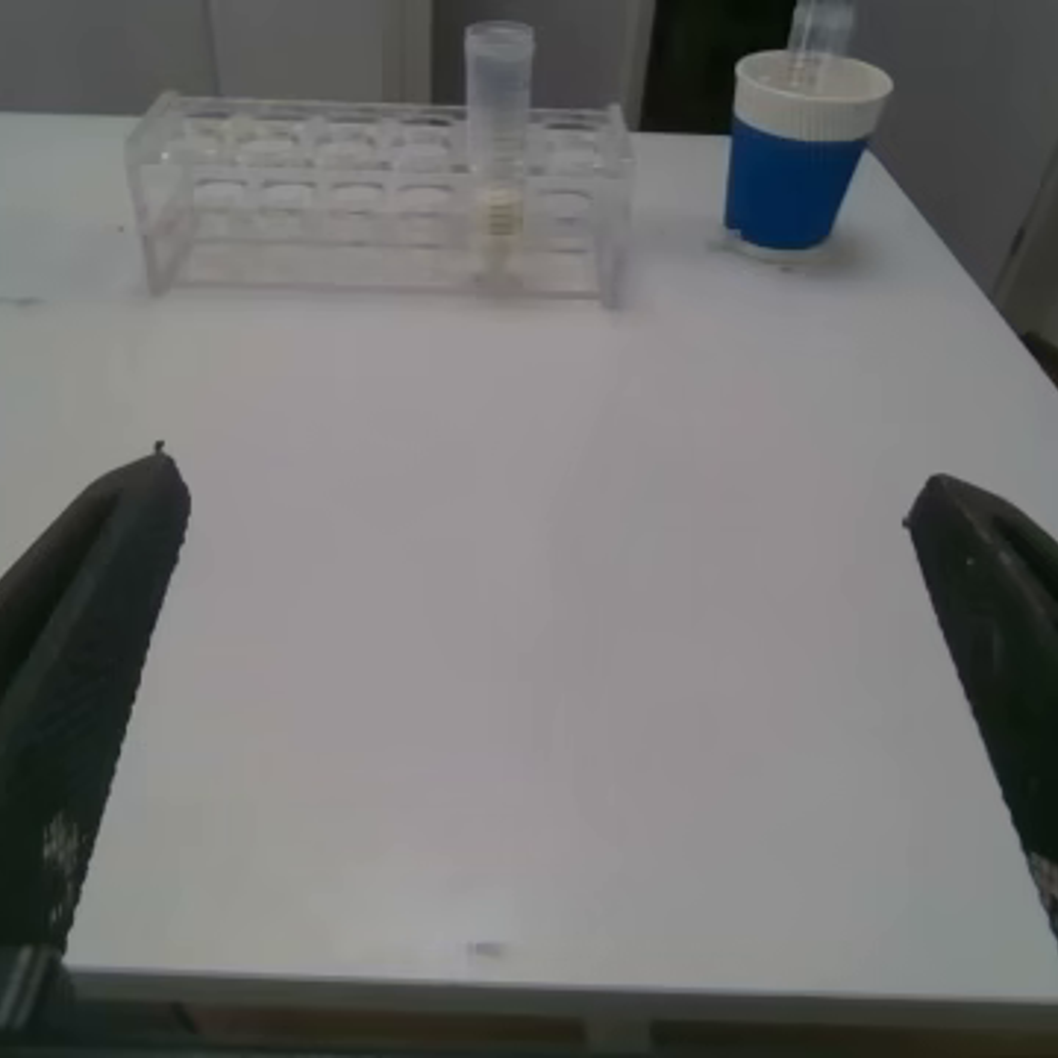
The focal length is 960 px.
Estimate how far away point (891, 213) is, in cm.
56.9
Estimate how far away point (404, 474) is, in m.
0.377
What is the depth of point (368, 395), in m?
0.416
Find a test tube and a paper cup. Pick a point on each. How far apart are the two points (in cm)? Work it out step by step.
Test tube: pixel (492, 157), depth ≈ 45.2 cm
Paper cup: pixel (800, 133), depth ≈ 47.3 cm
Offset in the image plane ≈ 15.6 cm
Depth offset = 47.3 - 45.2 = 2.1 cm
Distance = √(offset in the image plane² + depth offset²) = √(15.6² + 2.1²) = 15.7 cm
